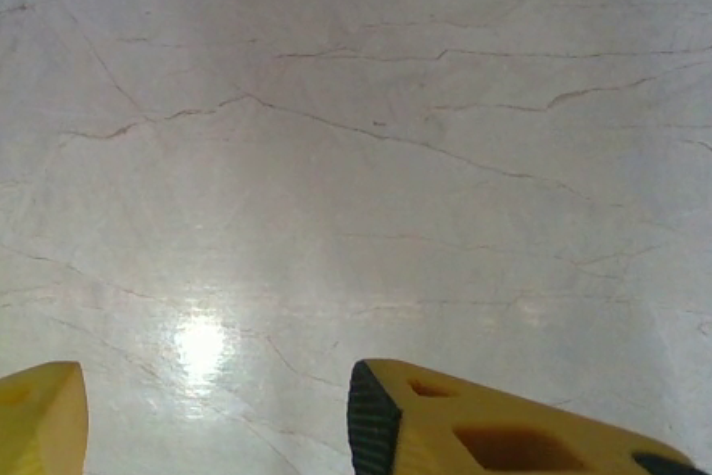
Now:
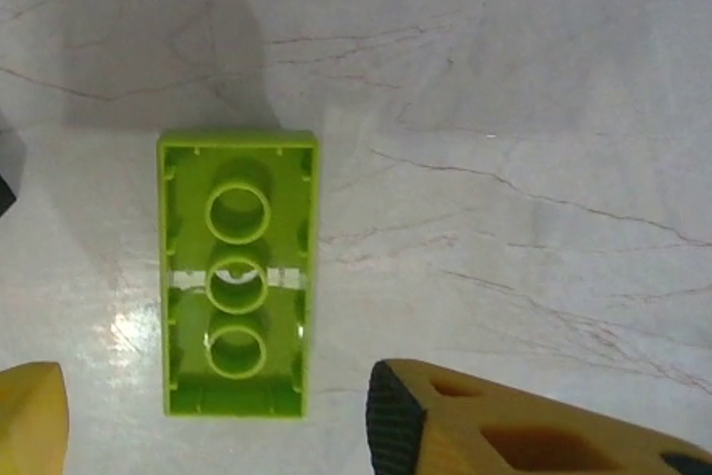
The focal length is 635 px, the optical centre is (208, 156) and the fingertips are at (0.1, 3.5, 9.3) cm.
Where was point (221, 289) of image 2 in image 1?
out of view
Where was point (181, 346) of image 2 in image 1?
out of view
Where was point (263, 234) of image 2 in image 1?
out of view
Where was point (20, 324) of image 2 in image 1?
out of view
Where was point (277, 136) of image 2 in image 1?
out of view
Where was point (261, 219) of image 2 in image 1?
out of view
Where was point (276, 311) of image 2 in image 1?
out of view
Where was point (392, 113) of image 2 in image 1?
[9, 225]
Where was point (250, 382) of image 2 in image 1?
out of view
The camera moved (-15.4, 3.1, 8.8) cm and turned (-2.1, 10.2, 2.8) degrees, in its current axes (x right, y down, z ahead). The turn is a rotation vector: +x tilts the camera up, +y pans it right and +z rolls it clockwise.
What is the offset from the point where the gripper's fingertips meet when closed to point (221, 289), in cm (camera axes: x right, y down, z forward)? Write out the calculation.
Match in image 1: out of view, so can't triangulate
Depth: about 13.5 cm
Right of the camera = (x - centre x) * depth / focal length = (221 - 208) * 13.5 / 635 = 0.3 cm
Down from the camera = (y - centre y) * depth / focal length = (289 - 156) * 13.5 / 635 = 2.8 cm
From the fingertips = (right, down, depth) - fingertips = (0.3, 2.8, 13.5) - (0.1, 3.5, 9.3) = (0.2, -0.7, 4.2) cm
Would the fingertips close on that exact spot? no
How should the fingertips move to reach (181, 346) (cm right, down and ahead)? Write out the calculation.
Match in image 1: out of view, so can't triangulate
Depth: about 13.9 cm
Right of the camera = (x - centre x) * depth / focal length = (181 - 208) * 13.9 / 635 = -0.6 cm
Down from the camera = (y - centre y) * depth / focal length = (346 - 156) * 13.9 / 635 = 4.2 cm
From the fingertips = (right, down, depth) - fingertips = (-0.6, 4.2, 13.9) - (0.1, 3.5, 9.3) = (-0.7, 0.7, 4.6) cm
Would the fingertips close on that exact spot? no
